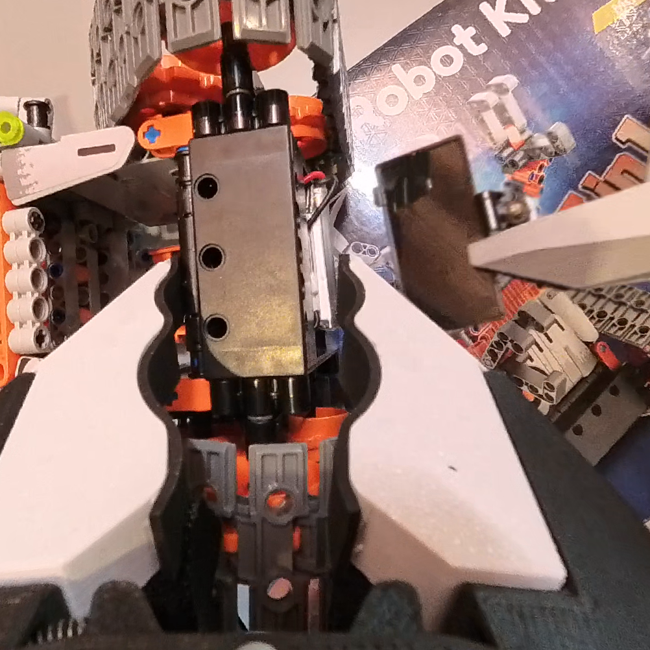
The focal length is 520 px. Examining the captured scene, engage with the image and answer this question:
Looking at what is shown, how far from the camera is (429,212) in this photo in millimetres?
143

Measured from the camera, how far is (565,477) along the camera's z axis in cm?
7.9

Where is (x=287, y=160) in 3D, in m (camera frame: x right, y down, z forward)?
(-0.010, -0.037, 0.116)

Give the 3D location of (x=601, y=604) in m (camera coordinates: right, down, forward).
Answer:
(0.030, 0.031, 0.064)

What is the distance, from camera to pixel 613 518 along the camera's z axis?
7.4 centimetres

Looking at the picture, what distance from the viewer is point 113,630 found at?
5.4 cm

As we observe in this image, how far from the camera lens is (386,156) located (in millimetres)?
228

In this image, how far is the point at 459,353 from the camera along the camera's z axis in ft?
0.330

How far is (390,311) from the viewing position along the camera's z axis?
0.111 m

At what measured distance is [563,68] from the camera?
22.9 cm

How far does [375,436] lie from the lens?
0.082 metres
